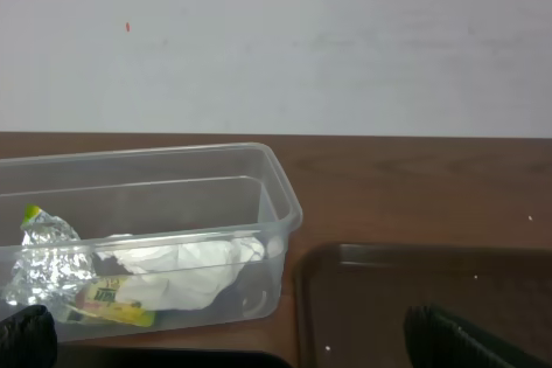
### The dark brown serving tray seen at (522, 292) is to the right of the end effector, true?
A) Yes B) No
A

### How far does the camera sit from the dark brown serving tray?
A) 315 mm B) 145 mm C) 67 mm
A

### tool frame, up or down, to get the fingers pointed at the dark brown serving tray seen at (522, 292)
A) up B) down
B

